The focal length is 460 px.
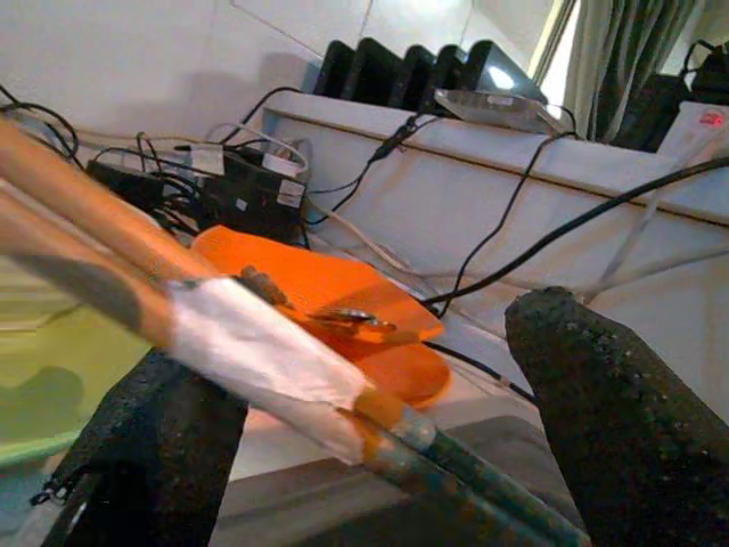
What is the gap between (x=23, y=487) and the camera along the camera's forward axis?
0.163 meters

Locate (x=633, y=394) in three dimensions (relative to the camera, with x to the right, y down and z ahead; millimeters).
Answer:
(39, 18, 65)

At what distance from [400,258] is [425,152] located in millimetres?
130

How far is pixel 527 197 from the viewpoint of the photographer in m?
0.443

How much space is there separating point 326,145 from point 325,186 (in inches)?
2.77

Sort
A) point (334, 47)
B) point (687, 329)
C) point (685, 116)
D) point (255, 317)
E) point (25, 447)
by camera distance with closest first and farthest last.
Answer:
point (255, 317) → point (25, 447) → point (687, 329) → point (685, 116) → point (334, 47)

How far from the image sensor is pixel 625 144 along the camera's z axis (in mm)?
437

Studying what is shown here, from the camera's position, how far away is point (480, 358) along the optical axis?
1.479 feet

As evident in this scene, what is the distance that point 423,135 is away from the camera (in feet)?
1.773

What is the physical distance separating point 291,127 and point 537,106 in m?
0.467

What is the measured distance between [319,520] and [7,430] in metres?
0.131

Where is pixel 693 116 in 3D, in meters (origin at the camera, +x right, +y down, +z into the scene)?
(0.294, -0.134, 0.403)

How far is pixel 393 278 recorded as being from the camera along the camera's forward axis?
1.740 feet

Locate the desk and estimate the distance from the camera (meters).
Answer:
(469,394), 0.391 meters

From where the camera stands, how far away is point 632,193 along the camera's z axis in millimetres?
332

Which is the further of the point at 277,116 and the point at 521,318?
the point at 277,116

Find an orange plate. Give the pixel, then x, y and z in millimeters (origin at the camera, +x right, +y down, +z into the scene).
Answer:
[329, 302], at (-30, 31, 410)

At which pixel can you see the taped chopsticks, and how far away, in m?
(246, 342), 0.063 m

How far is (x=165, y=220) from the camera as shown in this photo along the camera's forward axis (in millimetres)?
500

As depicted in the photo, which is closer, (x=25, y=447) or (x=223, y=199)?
(x=25, y=447)
